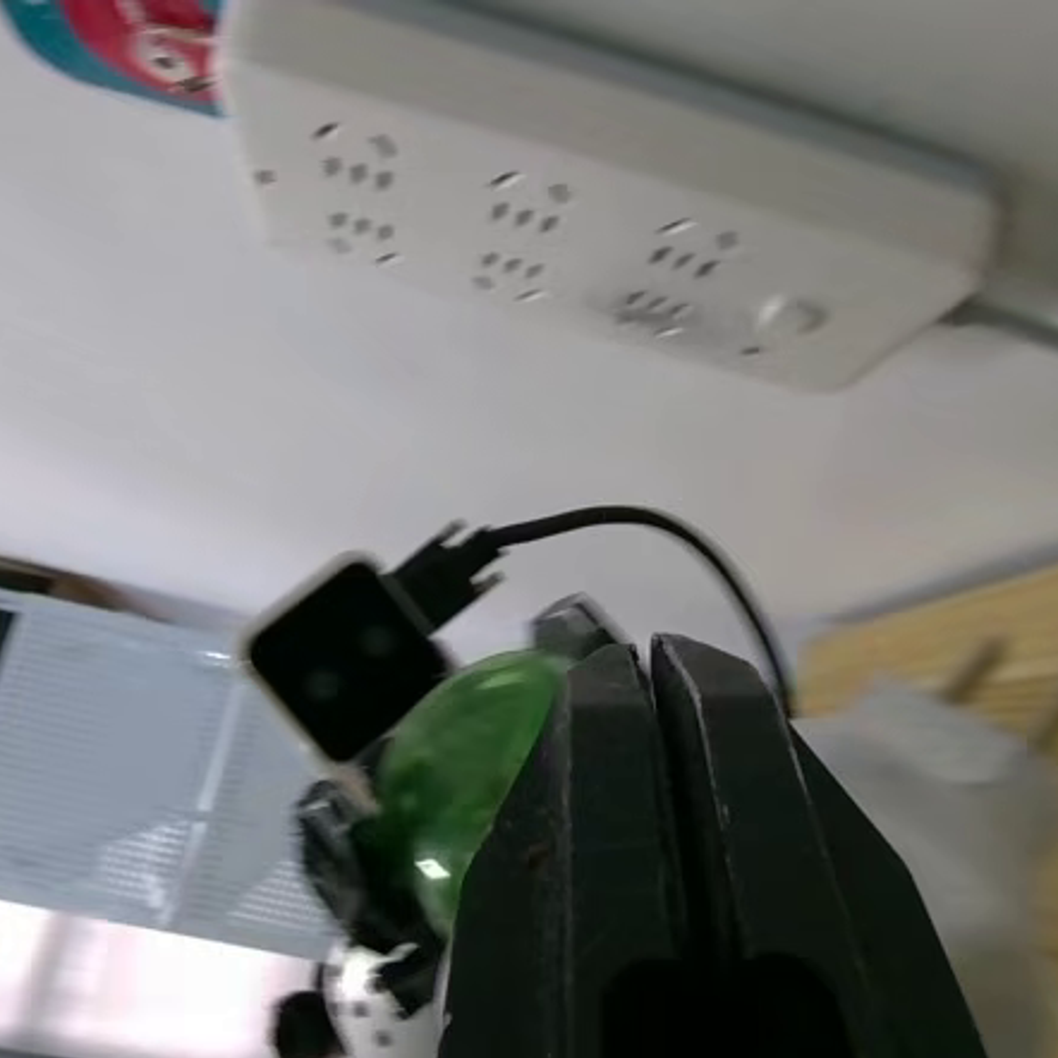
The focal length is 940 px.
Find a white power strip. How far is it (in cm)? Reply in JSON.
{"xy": [592, 202], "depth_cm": 21.7}
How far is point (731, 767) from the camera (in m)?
0.071
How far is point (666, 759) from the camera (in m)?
0.075
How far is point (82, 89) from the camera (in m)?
0.261
